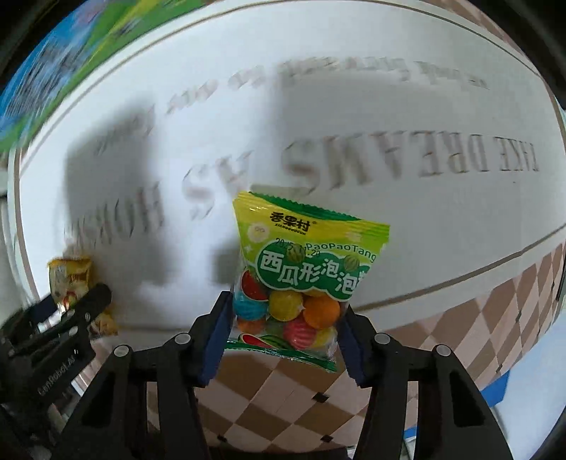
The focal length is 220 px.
Q: How far away does the round orange snack near (x=321, y=312) sit from the point where this was shot?
A: 15.8 centimetres
B: 8.5 centimetres
C: 4.5 centimetres
A: B
Q: The round orange snack near (x=321, y=312): how wide?
A: 1.5 centimetres
